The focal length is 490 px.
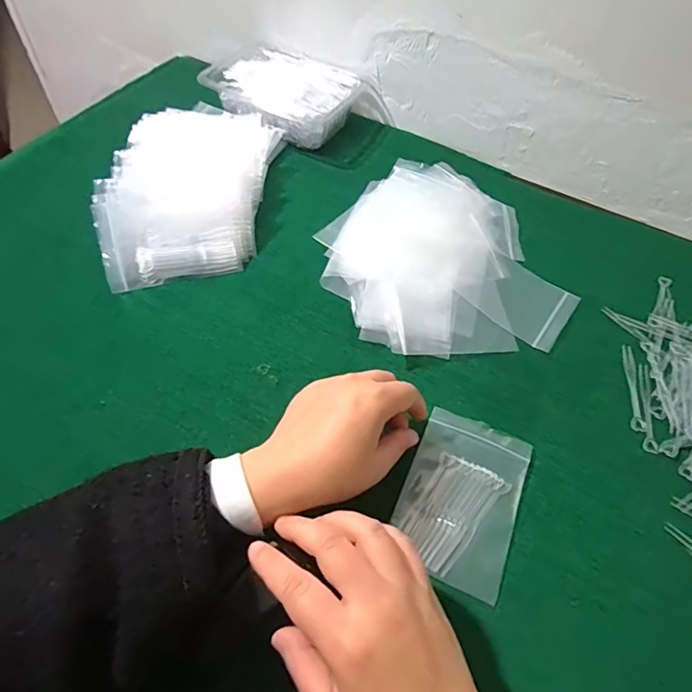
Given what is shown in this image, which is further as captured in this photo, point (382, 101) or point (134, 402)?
point (382, 101)

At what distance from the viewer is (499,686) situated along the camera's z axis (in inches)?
11.46

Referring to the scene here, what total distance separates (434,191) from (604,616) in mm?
401

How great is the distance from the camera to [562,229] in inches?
21.04

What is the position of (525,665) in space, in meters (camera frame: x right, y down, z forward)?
(0.110, 0.195, 0.302)

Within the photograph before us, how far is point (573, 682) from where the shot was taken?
298 millimetres

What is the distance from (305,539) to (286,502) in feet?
0.107

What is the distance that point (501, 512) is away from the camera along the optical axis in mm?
354

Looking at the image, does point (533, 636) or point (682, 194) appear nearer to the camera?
point (533, 636)

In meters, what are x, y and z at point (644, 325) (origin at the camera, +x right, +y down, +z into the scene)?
(0.280, -0.020, 0.462)

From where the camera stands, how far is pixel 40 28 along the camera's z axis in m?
0.846

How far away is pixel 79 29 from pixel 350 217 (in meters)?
0.737

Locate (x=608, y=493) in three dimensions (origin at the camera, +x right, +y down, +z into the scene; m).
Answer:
(0.197, 0.110, 0.369)

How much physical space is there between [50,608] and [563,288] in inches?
18.45

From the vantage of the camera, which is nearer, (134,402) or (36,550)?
(36,550)

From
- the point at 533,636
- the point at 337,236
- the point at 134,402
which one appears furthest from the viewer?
the point at 337,236

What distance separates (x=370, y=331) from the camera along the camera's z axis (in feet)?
1.428

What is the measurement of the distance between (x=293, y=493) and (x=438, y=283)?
9.92 inches

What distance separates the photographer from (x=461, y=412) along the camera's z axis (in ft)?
1.323

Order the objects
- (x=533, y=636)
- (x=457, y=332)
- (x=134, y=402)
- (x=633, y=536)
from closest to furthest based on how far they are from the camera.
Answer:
(x=533, y=636) < (x=633, y=536) < (x=134, y=402) < (x=457, y=332)

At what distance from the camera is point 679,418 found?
403 mm

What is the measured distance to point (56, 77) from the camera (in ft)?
2.965

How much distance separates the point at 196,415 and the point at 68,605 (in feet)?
0.545
